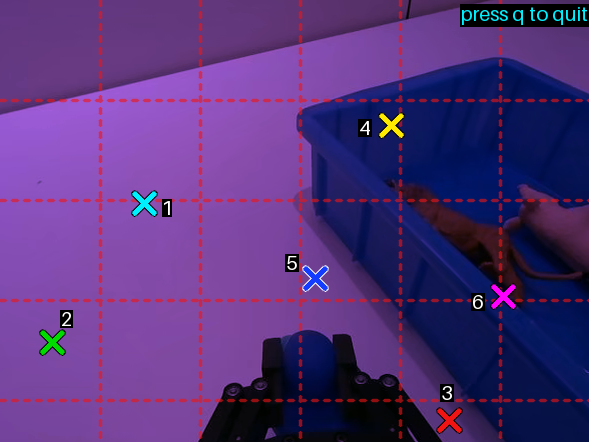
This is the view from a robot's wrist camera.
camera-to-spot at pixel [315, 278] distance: 9.5 inches
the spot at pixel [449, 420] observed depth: 7.2 inches
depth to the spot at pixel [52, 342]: 7.8 inches
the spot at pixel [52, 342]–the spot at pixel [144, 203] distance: 4.2 inches
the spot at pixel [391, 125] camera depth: 10.1 inches
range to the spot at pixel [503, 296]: 5.5 inches
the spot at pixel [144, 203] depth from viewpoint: 10.7 inches
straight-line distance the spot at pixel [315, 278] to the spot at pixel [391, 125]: 4.3 inches
